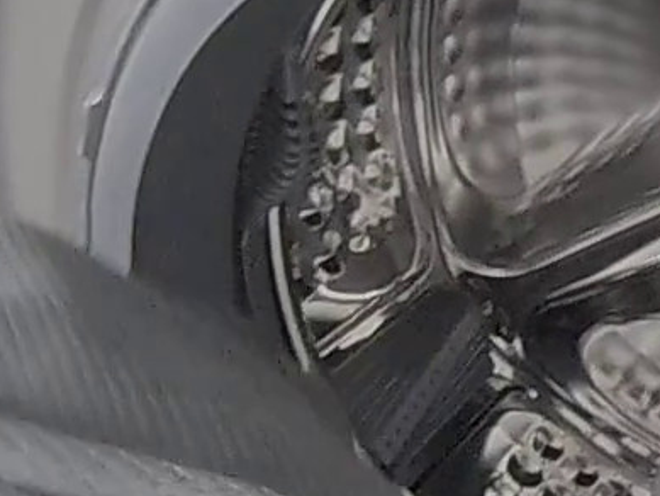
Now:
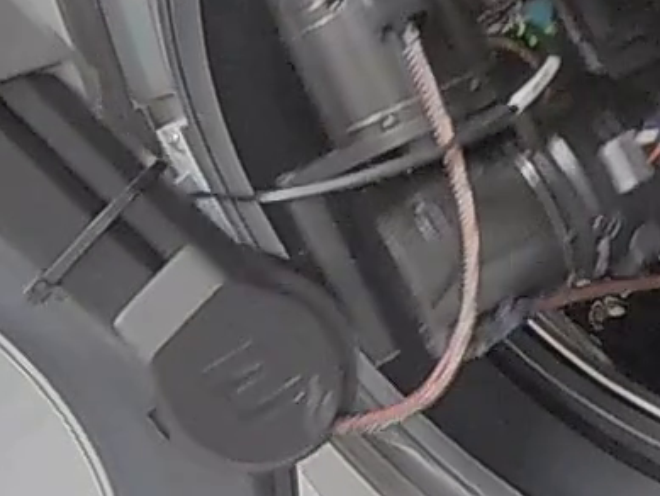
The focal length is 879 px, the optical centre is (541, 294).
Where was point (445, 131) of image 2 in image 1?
moved
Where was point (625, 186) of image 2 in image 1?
moved
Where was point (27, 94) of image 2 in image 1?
moved
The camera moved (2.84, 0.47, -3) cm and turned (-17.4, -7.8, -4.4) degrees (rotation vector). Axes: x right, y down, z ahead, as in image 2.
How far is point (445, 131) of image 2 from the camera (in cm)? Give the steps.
Same point in image 1: it moved, so can't triangulate
Depth by eye ≈ 22.7 cm
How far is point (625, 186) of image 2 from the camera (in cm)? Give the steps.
Same point in image 1: it moved, so can't triangulate
Depth by eye ≈ 25.0 cm
